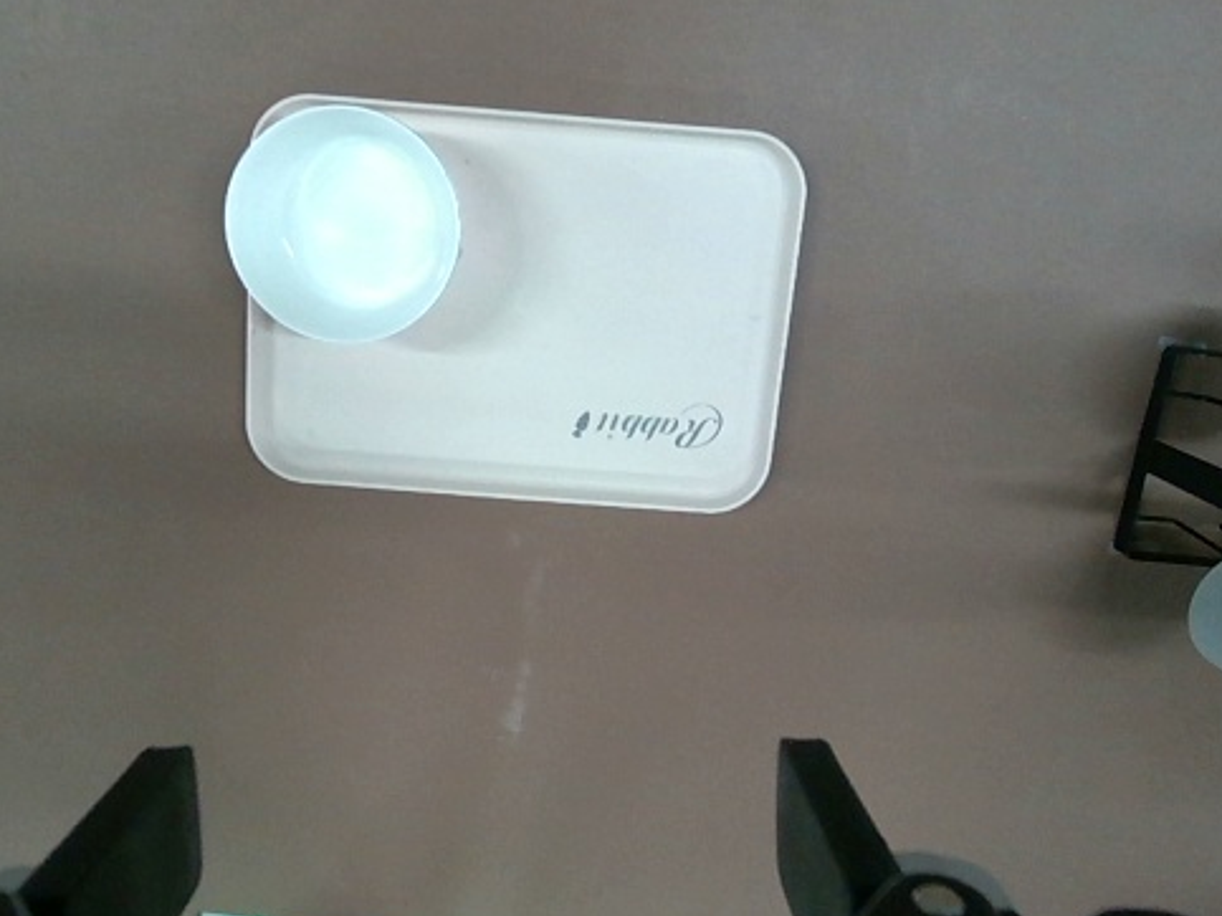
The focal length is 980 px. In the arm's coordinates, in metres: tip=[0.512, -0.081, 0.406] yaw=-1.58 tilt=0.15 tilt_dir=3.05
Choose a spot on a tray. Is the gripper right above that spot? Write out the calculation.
Tray: pixel (593, 360)
Where the gripper would land: (544, 326)
Gap right in the picture ≈ 0.028 m
Gap up in the picture ≈ -0.021 m
Picture right, in the arm's axes = (cos(yaw), sin(yaw)) = (cos(-1.58), sin(-1.58)) = (-0.009, -1.000)
Picture up, in the arm's axes = (-sin(yaw), cos(yaw)) = (1.000, -0.009)
Move = gap right × picture right + gap up × picture up = 0.028 × (-0.009, -1.000) + (-0.021) × (1.000, -0.009) = (-0.021, -0.028) m
New position = tip + move = (0.512, -0.081) + (-0.021, -0.028) = (0.491, -0.109) m
Distance to move = √((-0.021)² + (-0.028)²) = 0.035 m
Lined up (within 0.02 m)? 0.035 ≥ 0.02, so no
